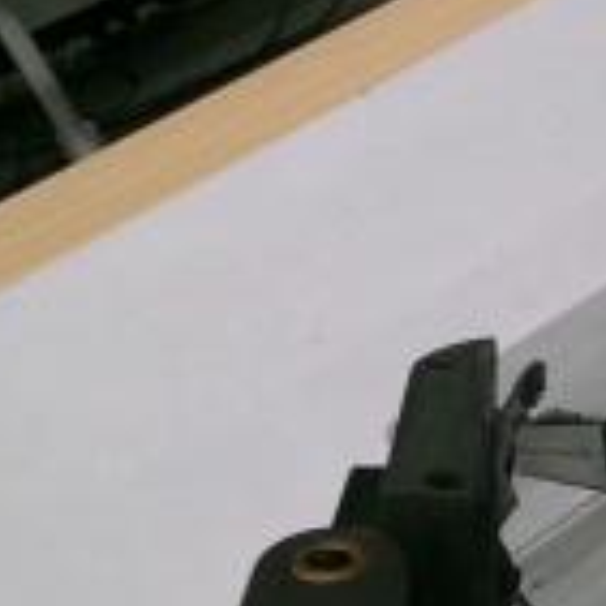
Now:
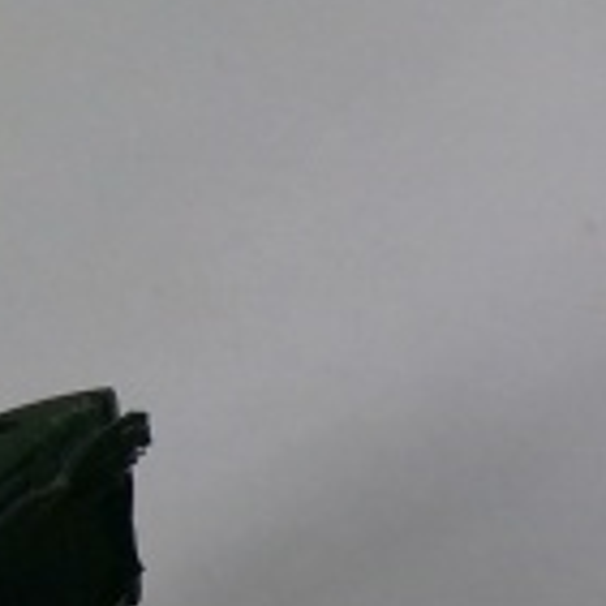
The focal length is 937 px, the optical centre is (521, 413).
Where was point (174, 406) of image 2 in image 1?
out of view
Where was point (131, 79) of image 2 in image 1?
out of view
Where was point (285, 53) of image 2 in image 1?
out of view
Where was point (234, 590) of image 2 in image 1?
out of view
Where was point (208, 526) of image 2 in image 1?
out of view
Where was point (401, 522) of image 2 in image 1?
out of view
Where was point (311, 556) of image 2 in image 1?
out of view
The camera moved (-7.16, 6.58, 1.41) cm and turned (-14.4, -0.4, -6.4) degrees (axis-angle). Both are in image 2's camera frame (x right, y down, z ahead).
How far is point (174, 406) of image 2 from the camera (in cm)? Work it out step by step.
In image 1: out of view, so can't triangulate
Depth ≈ 18.9 cm
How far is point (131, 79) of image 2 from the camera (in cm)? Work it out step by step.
In image 1: out of view, so can't triangulate
Depth ≈ 23.3 cm
